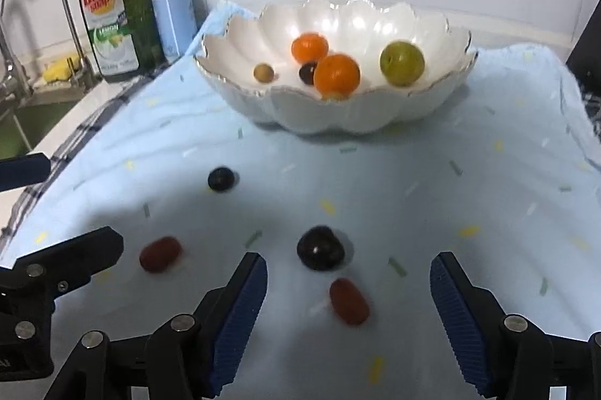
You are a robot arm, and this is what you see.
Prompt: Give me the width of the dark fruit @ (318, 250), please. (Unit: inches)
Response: Approximately 1.0 inches

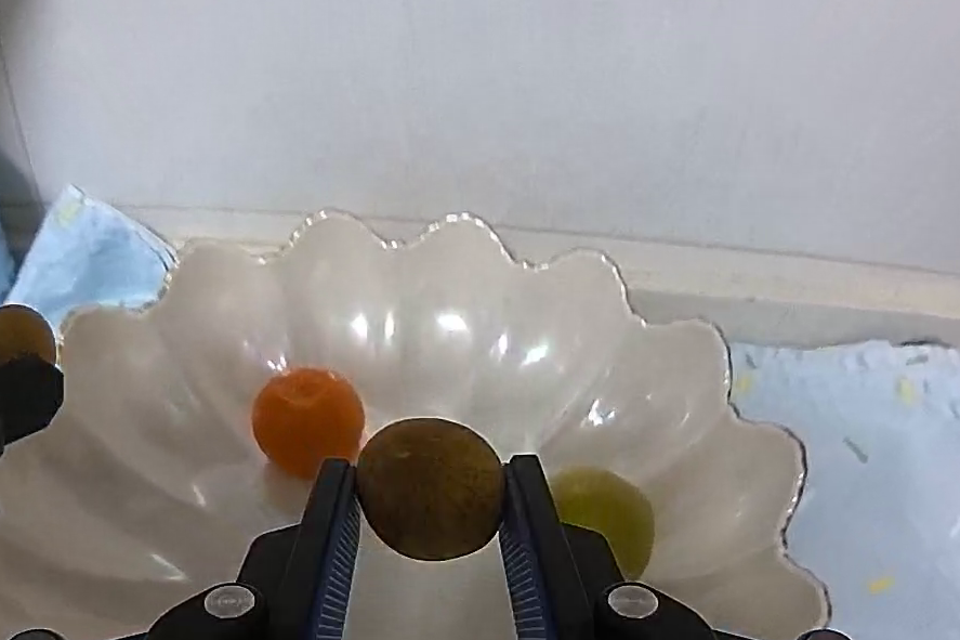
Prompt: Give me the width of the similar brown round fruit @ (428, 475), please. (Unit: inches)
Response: Approximately 1.0 inches

